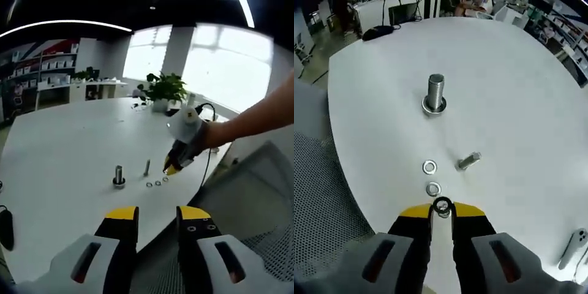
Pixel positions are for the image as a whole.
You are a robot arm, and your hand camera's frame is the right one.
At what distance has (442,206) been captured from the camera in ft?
0.400

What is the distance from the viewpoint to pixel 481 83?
0.234 m

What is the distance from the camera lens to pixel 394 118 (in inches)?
7.57

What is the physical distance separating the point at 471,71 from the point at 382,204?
29.9 cm

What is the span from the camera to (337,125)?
17.9 centimetres

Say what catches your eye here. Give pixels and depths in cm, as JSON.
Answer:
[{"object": "washer", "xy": [442, 206], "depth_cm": 12.2}, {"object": "table", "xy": [525, 110], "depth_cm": 23.0}, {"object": "upright stud", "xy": [435, 93], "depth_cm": 15.4}]

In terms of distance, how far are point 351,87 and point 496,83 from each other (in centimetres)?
31.4

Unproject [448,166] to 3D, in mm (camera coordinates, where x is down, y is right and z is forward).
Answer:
(27, 11, 180)

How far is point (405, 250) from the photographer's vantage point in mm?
47

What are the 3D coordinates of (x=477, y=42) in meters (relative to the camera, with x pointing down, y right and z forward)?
(-0.335, 0.122, 0.300)

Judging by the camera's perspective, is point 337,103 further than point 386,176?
Yes

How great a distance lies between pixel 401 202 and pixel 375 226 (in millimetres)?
59

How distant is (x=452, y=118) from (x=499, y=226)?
19.0 cm

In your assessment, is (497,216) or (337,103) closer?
(497,216)

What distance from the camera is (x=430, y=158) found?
0.591 ft

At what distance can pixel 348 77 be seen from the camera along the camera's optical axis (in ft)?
0.697

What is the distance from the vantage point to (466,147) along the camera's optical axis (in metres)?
0.190

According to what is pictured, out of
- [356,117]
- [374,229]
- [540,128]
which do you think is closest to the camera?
[374,229]
